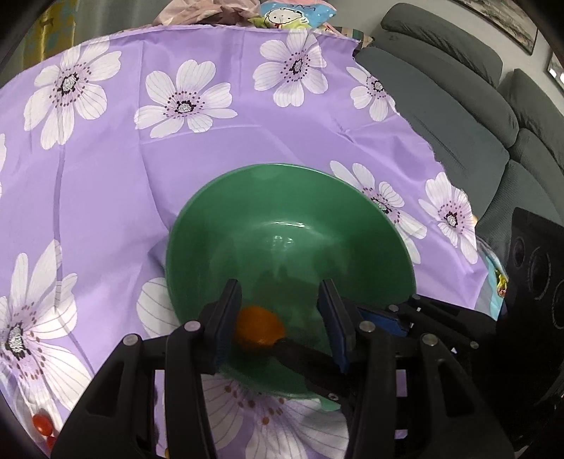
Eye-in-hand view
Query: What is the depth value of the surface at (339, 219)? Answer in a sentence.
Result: The camera is separated from the surface at (339, 219) by 23.9 cm.
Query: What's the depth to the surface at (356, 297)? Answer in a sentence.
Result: The depth at the surface at (356, 297) is 21.7 cm.
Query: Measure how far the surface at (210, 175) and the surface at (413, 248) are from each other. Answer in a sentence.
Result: The surface at (210, 175) and the surface at (413, 248) are 34.3 cm apart.
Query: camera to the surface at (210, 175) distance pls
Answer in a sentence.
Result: Along the camera's viewing axis, the surface at (210, 175) is 27.9 cm out.
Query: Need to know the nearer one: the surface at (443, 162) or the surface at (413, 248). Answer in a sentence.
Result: Of the surface at (443, 162) and the surface at (413, 248), nearest the camera position is the surface at (413, 248).
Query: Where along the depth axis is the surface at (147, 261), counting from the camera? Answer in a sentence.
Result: By my estimate, the surface at (147, 261) is 16.0 cm from the camera.
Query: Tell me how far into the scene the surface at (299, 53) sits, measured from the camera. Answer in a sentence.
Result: By my estimate, the surface at (299, 53) is 41.4 cm from the camera.
